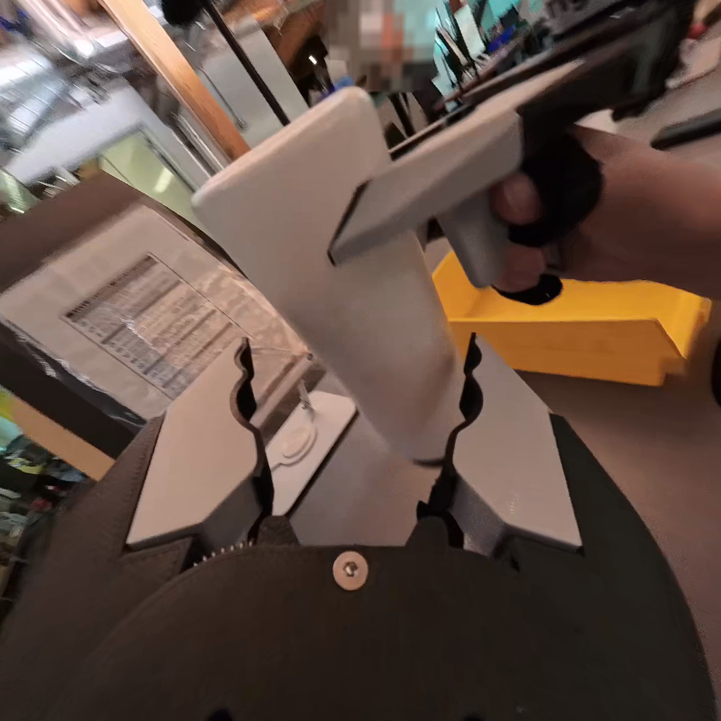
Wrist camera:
Which sits further from the lens, the surface at x=151, y=84 or the surface at x=166, y=621?
Answer:
the surface at x=151, y=84
How far is the surface at x=166, y=621 to the surface at x=336, y=404? Round it. Say it as you would aloud.
Answer:
fifty-two centimetres
How far apart are the surface at x=151, y=84 and the surface at x=189, y=160 in real space, point to point? Round it. Say it as you would aloud.
Answer:
seventy-nine centimetres
The surface at x=626, y=177 or the surface at x=300, y=183, which one's closer?
Answer:
the surface at x=300, y=183
how far away is the surface at x=189, y=160 from the camera in this shot
Round it. Say it as you would aloud.
Answer:
three hundred fifty-four centimetres
Which of the two, the surface at x=256, y=116 or the surface at x=336, y=404, is further from the camera?
Answer:
the surface at x=256, y=116
